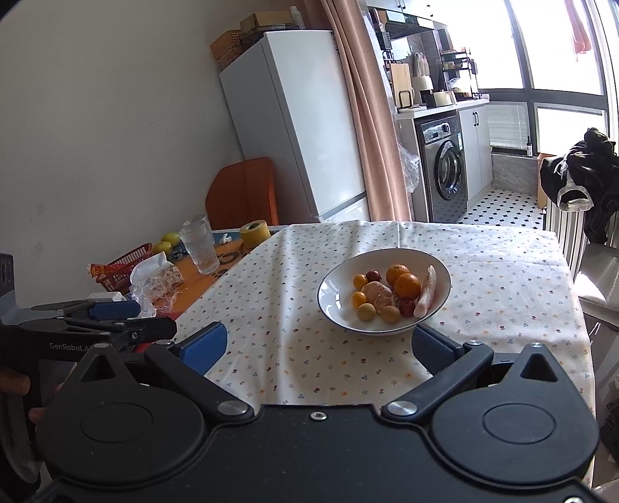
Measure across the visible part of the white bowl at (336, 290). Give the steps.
True size ≈ 20.4 cm
Opposite edges: (320, 309), (449, 274)
Size in the image = sqrt((449 - 320)^2 + (309 - 274)^2) = 134 px
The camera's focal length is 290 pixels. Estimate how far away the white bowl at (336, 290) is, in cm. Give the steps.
Distance from the camera = focal length * true size / size in the image = 290 * 20.4 / 134 = 44.1 cm
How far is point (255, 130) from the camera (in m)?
1.32
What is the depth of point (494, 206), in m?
2.14
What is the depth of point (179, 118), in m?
1.26
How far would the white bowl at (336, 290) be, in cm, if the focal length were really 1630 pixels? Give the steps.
Distance from the camera = focal length * true size / size in the image = 1630 * 20.4 / 134 = 248.1 cm
